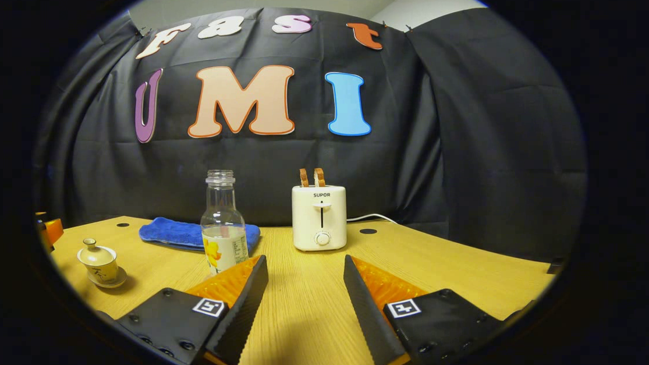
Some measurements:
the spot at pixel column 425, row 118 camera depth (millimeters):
637
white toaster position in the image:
column 319, row 216
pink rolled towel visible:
False.
